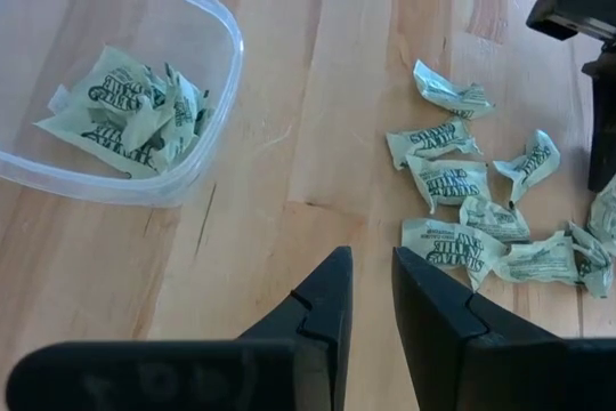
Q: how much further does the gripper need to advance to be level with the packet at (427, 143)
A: about 4in
